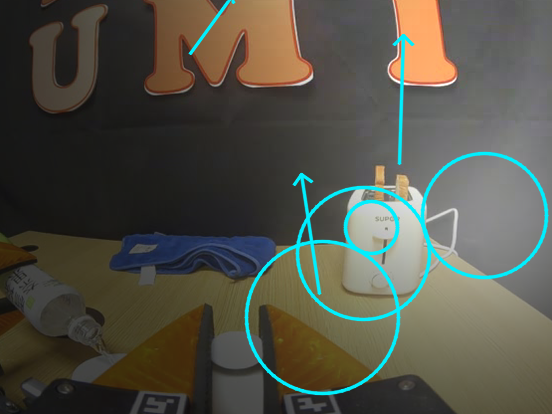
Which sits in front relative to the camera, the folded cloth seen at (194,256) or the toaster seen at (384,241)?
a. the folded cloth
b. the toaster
b
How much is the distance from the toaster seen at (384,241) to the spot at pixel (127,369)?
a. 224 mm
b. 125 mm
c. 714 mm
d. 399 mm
d
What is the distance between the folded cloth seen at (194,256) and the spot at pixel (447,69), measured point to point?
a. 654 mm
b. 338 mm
a
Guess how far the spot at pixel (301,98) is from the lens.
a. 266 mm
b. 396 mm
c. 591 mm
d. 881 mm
c
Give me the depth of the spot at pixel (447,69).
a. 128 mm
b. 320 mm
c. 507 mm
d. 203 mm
c
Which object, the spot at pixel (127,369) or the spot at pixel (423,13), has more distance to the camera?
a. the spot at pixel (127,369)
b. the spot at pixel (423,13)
b
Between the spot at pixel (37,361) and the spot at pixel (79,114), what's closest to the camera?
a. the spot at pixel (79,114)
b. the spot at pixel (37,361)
b
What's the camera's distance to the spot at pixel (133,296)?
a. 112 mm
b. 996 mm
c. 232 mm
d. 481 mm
d
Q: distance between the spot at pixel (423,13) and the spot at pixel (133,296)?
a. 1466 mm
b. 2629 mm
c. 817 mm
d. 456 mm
c
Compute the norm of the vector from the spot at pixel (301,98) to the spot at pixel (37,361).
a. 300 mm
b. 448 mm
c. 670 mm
c
